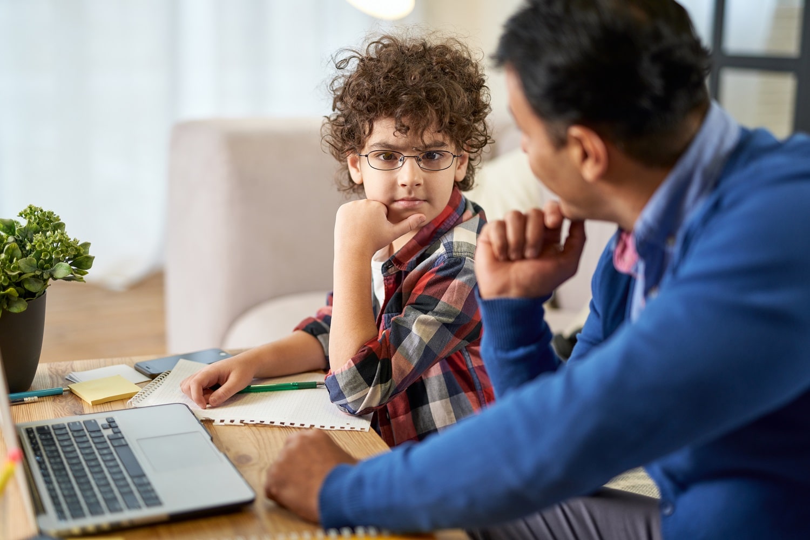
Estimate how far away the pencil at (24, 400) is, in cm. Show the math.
Edge pixels: (10, 402), (38, 398)
True span parallel to the image plane ≈ 3.7 cm
Span in the image = sqrt((38 - 10)^2 + (402 - 398)^2) = 28 px
Focal length ≈ 800 px
Distance from the camera = focal length * true span / span in the image = 800 * 3.7 / 28 = 105.7 cm
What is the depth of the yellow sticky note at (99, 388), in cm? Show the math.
Edge pixels: (77, 395), (136, 385)
True span parallel to the image plane ≈ 8.2 cm
Span in the image = sqrt((136 - 77)^2 + (395 - 385)^2) = 60 px
Distance from the camera = focal length * true span / span in the image = 800 * 8.2 / 60 = 109.3 cm
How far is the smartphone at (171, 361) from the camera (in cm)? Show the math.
Edge pixels: (138, 371), (227, 353)
True span parallel to the image plane ≈ 13.9 cm
Span in the image = sqrt((227 - 138)^2 + (371 - 353)^2) = 91 px
Distance from the camera = focal length * true span / span in the image = 800 * 13.9 / 91 = 122.2 cm
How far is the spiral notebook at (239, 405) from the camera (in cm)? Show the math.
Edge pixels: (149, 382), (370, 425)
True span parallel to the image plane ≈ 29.7 cm
Span in the image = sqrt((370 - 149)^2 + (425 - 382)^2) = 225 px
Distance from the camera = focal length * true span / span in the image = 800 * 29.7 / 225 = 105.6 cm
